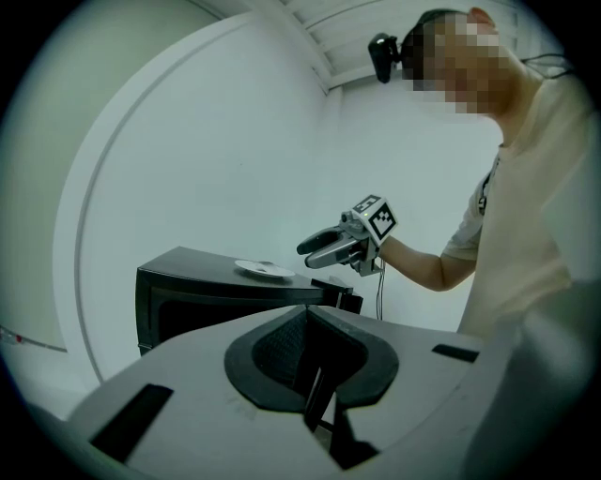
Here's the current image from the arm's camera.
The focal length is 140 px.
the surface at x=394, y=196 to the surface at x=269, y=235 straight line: 68 cm.
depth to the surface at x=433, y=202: 54 cm.
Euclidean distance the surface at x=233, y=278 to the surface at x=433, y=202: 85 cm.
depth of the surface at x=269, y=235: 71 cm.
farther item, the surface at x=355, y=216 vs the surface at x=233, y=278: The surface at x=355, y=216.
